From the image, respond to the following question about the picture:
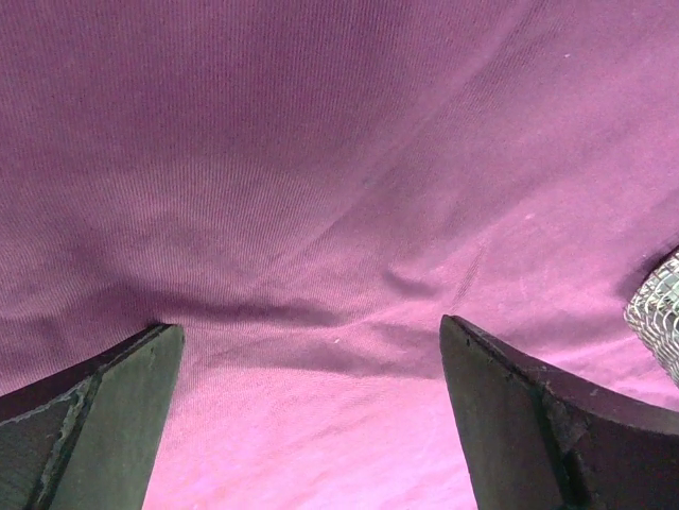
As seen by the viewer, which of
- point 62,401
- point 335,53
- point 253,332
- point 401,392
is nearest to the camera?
point 62,401

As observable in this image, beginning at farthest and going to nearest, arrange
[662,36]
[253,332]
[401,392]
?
1. [401,392]
2. [253,332]
3. [662,36]

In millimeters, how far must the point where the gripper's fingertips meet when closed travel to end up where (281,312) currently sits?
11

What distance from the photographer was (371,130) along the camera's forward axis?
0.372 ft

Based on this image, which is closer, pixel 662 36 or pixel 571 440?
pixel 571 440

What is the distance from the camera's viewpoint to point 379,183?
0.13 metres

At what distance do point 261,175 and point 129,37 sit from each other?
0.139 ft

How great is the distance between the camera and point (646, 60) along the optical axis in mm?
126

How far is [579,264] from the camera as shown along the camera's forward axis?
0.642ft

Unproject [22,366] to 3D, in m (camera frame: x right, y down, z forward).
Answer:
(-0.099, 0.035, 0.135)

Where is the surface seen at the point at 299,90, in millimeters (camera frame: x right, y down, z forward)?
(-9, -36, 99)

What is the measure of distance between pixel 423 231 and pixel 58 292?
0.355 feet

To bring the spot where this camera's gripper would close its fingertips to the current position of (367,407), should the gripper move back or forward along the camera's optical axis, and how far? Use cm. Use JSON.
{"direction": "forward", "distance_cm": 9.2}

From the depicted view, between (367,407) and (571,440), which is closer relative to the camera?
(571,440)

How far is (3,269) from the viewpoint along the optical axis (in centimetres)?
10.7

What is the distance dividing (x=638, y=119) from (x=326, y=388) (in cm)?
15.4

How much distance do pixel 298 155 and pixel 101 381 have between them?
66 mm

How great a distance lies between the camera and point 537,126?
0.13 metres

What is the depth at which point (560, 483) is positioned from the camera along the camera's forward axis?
3.03 inches

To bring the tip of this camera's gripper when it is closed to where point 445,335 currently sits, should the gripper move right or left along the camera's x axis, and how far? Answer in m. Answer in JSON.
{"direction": "right", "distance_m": 0.043}

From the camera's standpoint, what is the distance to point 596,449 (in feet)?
0.22

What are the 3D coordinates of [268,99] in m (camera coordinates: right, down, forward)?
(-0.015, -0.034, 0.098)

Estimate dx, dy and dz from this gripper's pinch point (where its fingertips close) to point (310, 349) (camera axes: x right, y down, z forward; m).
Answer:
(-0.001, 0.017, 0.029)

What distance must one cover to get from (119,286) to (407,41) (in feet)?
0.32

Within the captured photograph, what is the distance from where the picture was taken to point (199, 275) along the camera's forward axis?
0.13m

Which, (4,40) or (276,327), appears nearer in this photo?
(4,40)

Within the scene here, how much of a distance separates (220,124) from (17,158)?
4.2cm
